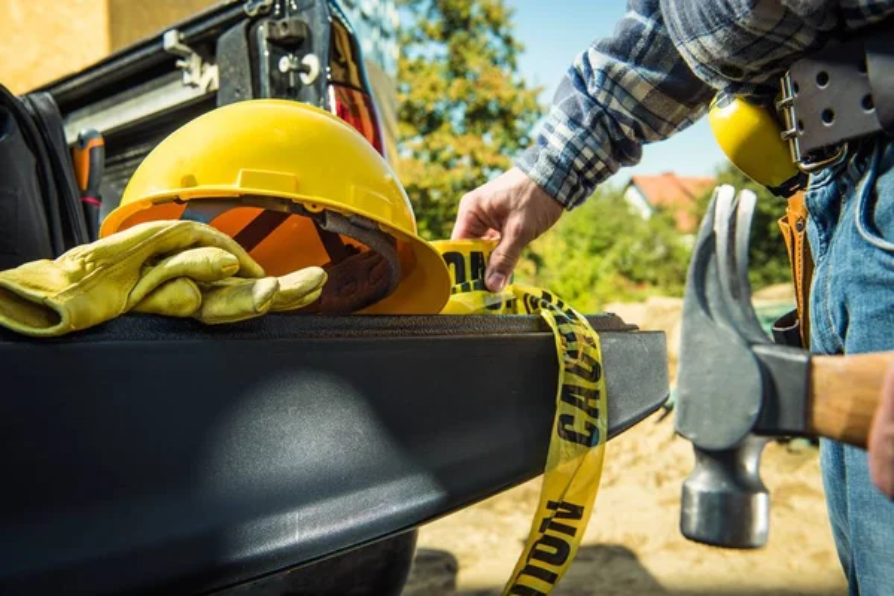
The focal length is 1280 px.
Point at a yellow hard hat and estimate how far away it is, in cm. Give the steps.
Pixel: (291, 195)
Opposite edges: (157, 148), (446, 267)
Apparent span = √((446 − 157)² + (267 − 148)²) = 313 px
Real span ≈ 26.1 cm
Depth = focal length × real span / apparent span = 1280 × 26.1 / 313 = 106.7 cm
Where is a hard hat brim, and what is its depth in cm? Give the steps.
Pixel: (410, 246)
Opposite edges: (118, 207), (449, 282)
Apparent span = √((449 − 118)² + (282 − 207)²) = 339 px
Real span ≈ 30.7 cm
Depth = focal length × real span / apparent span = 1280 × 30.7 / 339 = 115.9 cm
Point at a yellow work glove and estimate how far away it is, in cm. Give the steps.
Pixel: (234, 297)
Opposite edges: (133, 309), (322, 288)
Apparent span = √((322 − 133)² + (309 − 288)²) = 190 px
Real span ≈ 12.7 cm
Depth = focal length × real span / apparent span = 1280 × 12.7 / 190 = 85.6 cm
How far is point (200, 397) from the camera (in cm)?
81.3
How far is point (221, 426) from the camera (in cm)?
81.7
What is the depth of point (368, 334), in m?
0.907
